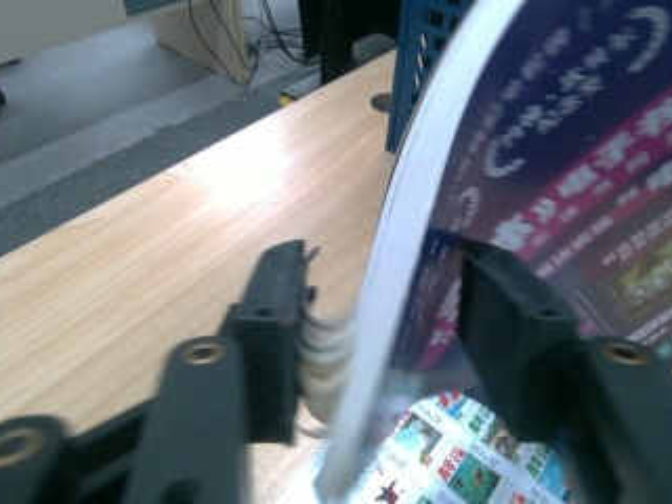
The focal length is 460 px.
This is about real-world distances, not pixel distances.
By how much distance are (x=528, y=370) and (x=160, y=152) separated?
154.6 cm

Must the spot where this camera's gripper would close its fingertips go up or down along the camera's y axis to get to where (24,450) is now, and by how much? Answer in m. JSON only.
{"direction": "down", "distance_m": 0.016}

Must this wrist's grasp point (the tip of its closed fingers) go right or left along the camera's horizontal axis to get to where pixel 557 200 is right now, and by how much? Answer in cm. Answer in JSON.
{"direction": "right", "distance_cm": 5.6}

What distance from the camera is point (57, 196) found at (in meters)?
1.308

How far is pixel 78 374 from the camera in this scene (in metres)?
0.295

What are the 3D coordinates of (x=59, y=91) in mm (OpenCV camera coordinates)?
(-1038, -604, 1703)

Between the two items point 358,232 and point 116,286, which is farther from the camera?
point 358,232

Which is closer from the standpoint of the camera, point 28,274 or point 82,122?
point 28,274

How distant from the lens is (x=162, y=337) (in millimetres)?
316

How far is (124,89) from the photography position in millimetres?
1725

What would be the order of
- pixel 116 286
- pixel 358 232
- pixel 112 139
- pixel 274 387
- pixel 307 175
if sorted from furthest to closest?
pixel 112 139 → pixel 307 175 → pixel 358 232 → pixel 116 286 → pixel 274 387

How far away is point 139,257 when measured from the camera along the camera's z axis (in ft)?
1.196

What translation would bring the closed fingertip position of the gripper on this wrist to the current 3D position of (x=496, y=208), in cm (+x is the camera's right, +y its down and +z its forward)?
(3.5, -1.9, 1.3)

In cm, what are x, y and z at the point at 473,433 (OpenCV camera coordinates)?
(7.8, 10.3, 25.8)

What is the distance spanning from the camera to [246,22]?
2.069 metres

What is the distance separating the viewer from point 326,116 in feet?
1.682

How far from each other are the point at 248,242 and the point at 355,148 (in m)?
0.167

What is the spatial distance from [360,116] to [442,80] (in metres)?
0.435

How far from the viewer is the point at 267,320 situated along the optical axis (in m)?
0.074

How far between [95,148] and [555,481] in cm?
158.7

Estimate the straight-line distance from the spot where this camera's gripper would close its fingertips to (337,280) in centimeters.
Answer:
24.1

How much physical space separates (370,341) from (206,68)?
199.1 centimetres

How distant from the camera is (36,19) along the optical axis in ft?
3.918

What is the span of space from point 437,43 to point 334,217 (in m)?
0.168

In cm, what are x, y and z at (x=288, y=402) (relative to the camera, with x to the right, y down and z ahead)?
(-0.8, 2.6, 7.9)

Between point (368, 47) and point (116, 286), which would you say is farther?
point (368, 47)

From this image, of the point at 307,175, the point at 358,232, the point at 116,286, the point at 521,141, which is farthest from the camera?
the point at 307,175
